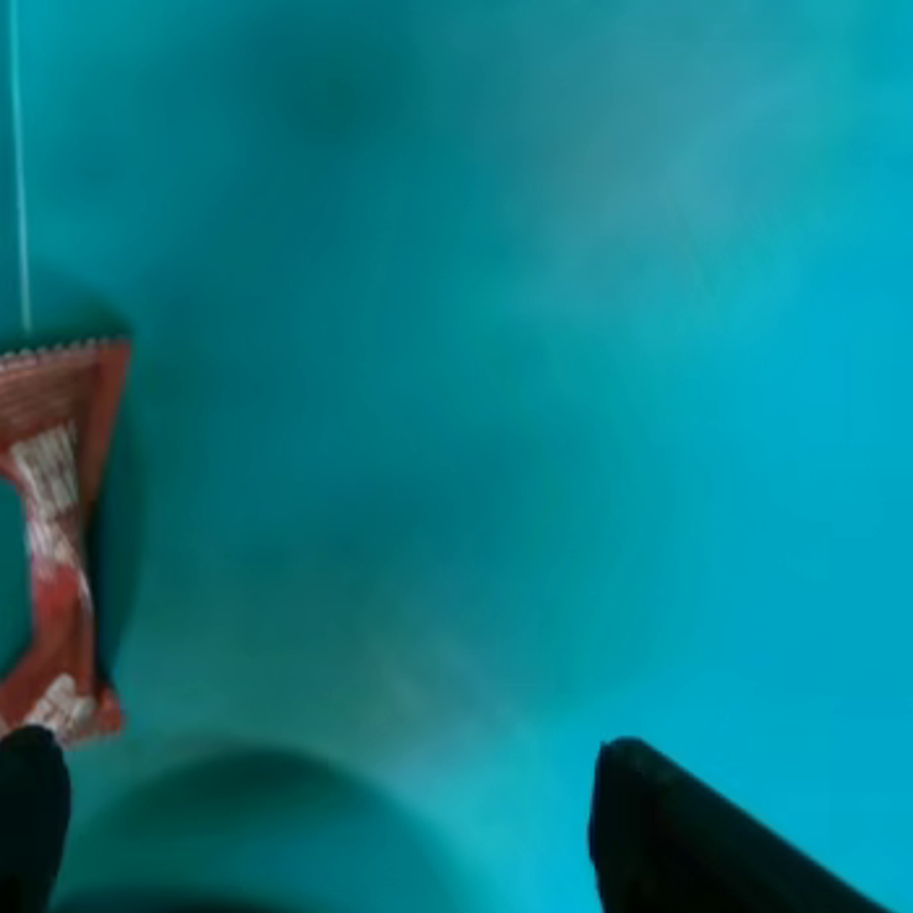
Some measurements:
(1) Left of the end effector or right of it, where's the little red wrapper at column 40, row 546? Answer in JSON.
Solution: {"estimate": "left"}
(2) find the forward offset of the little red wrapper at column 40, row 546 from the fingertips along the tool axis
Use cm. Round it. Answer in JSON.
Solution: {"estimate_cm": 7}
